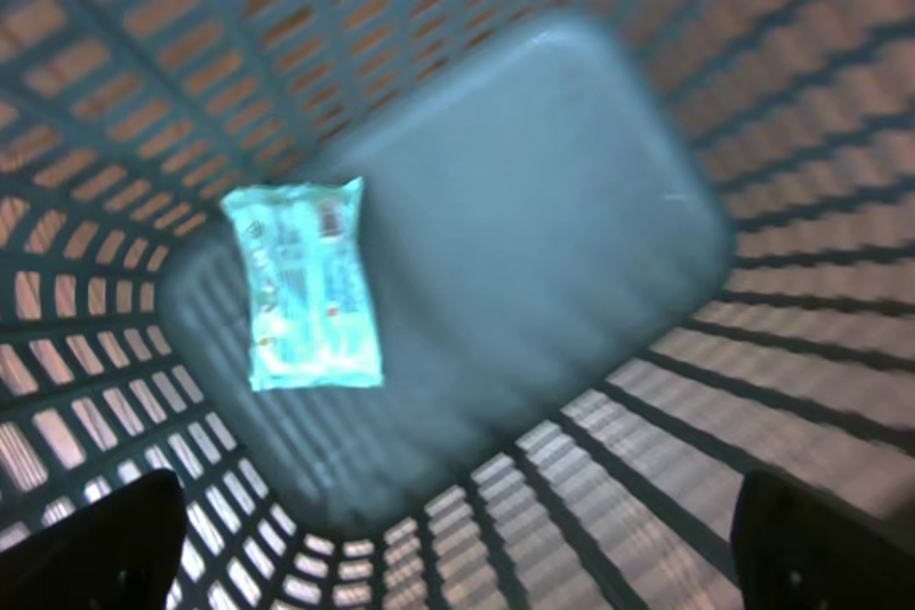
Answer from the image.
### whats the distance to the green packet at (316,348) from the gripper fingers
I need it in cm. A rough figure will do. Format: JSON
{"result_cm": 26}

### lateral delta fingertips to the basket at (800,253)
I need it in cm. A rough figure will do. Format: JSON Use signs: + is right.
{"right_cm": 20}

